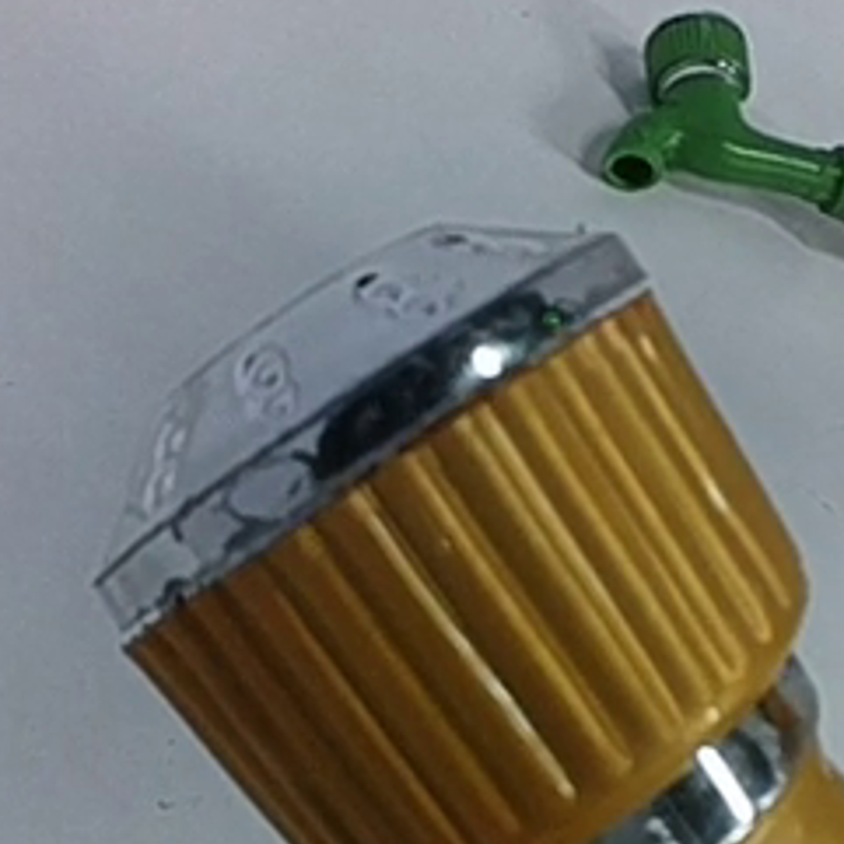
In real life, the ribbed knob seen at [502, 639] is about 33mm long.
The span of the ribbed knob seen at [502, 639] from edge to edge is 22mm.
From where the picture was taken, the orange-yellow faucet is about 57mm away.
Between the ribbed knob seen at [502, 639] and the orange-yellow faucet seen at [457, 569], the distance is 4mm.
